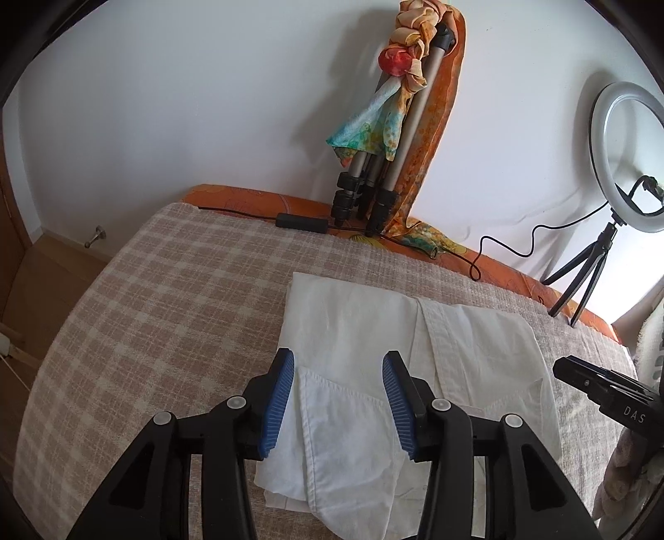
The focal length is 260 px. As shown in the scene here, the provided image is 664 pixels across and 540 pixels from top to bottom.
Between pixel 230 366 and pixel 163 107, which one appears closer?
pixel 230 366

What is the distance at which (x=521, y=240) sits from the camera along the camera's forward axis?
35.5 centimetres

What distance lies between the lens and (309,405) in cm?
14.0

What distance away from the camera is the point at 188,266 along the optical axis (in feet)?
0.81

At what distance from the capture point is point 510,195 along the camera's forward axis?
305 millimetres

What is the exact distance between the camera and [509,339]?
211 mm

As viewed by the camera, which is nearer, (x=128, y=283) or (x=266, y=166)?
(x=128, y=283)

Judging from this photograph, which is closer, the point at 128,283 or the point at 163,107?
the point at 128,283

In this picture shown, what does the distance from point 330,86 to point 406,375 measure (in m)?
0.33

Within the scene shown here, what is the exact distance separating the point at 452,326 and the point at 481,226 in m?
0.23

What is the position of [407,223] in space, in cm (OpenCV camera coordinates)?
(10.8, -9.6, 36.4)

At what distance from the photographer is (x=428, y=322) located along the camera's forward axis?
0.697 feet

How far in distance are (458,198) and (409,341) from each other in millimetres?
252

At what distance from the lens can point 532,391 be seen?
16.4 centimetres

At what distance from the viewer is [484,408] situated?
0.16 meters

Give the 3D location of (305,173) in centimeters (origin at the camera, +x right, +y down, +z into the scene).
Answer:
(-4.4, -17.1, 35.7)

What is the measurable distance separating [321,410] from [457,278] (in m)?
0.27
